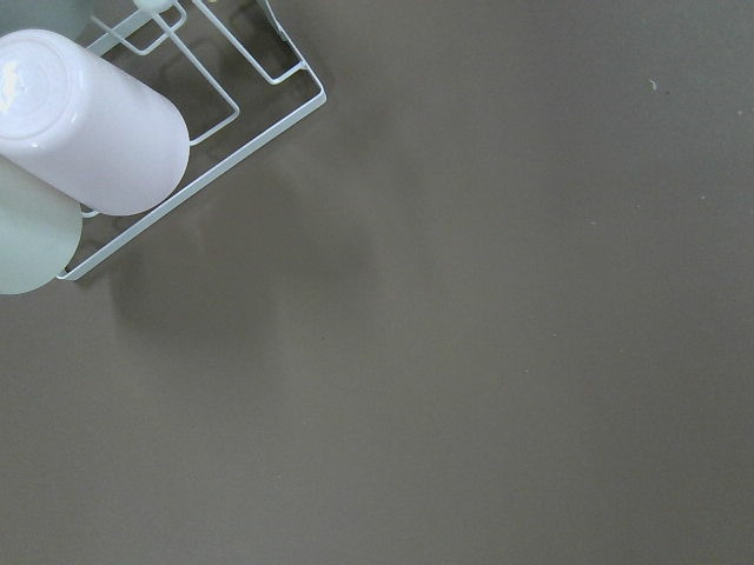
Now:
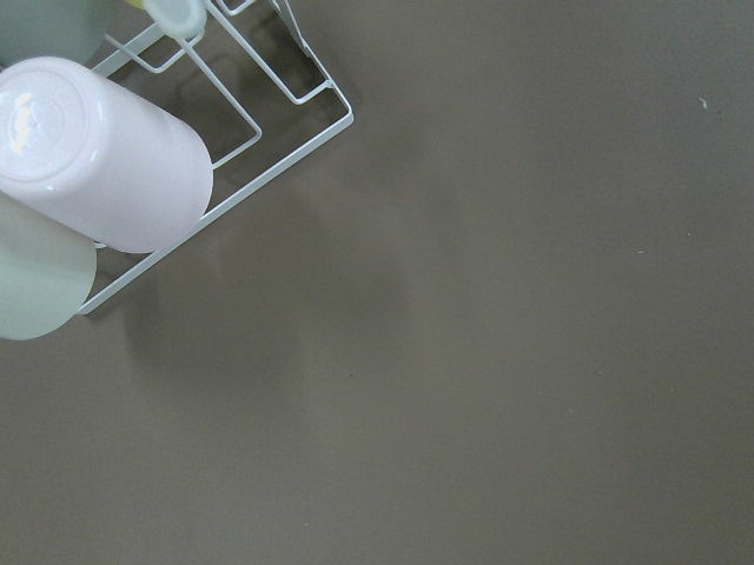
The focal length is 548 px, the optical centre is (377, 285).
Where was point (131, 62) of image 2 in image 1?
[119, 45]
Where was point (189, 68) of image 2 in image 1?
[172, 51]
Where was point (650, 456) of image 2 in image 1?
[600, 413]
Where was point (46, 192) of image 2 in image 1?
[31, 149]
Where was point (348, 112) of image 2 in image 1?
[320, 92]
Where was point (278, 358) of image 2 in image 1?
[254, 322]
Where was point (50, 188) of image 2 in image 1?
[34, 146]
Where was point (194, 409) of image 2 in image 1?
[175, 369]
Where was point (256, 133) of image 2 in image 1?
[234, 111]
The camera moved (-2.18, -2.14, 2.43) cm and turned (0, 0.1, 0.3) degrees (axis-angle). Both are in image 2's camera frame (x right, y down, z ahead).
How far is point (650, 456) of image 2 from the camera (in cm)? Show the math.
In image 1: (600, 413)
Lens distortion: small
With the camera's turn undone = (600, 413) rotated by (0, -0.1, -0.3) degrees = (600, 412)
Shift in x = 600 − 650 = -50 px
Pixels from centre = 600 − 377 = 223 px
Depth = (focal length × move right − pixels from centre × move ahead) / shift = (548 × (-2.18) − 223 × 2.43) / (-50) = (-1194.64 − 541.89) / (-50) = -1736.53 / (-50) = 34.7 cm
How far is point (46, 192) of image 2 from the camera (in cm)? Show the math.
In image 1: (31, 149)
Lens distortion: small
With the camera's turn undone = (31, 149) rotated by (0, -0.1, -0.3) degrees = (29, 151)
Shift in y = 151 − 192 = -41 px
Pixels from centre = 151 − 285 = -134 px
Depth = (focal length × move down − pixels from centre × move ahead) / shift = (548 × (-2.14) − (-134) × 2.43) / (-41) = (-1172.72 − (-325.62)) / (-41) = -847.1 / (-41) = 20.7 cm
